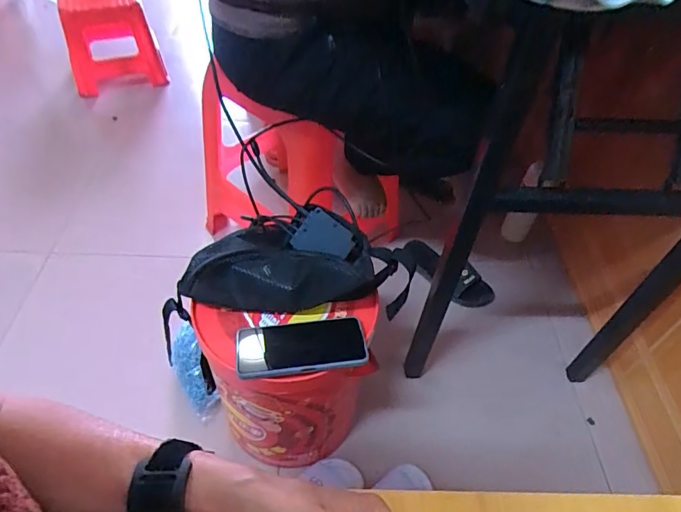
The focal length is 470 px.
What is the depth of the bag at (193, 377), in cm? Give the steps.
Edges: (176, 329), (210, 417)
Physical span ≈ 18.4 cm
Span in the image = √((210 − 176)² + (417 − 329)²) = 94 px
Depth = focal length × physical span ÷ span in the image = 470 × 18.4 ÷ 94 = 92.0 cm
